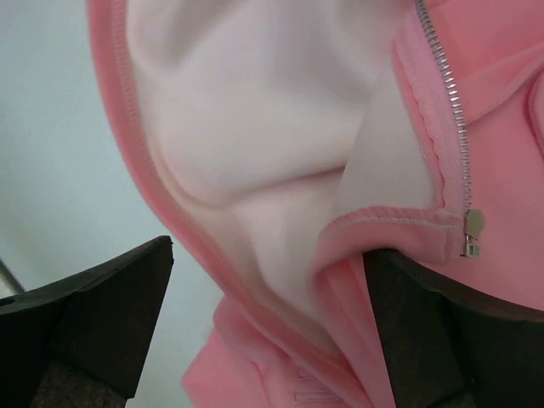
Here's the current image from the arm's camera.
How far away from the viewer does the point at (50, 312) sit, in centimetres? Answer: 7.1
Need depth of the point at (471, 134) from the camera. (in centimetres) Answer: 16.4
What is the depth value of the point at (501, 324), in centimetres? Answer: 5.7
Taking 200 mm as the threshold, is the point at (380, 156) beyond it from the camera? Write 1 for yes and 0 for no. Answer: 0
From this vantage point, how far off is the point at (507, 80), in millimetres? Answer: 153
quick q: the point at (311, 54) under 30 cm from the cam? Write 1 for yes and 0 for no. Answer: 1
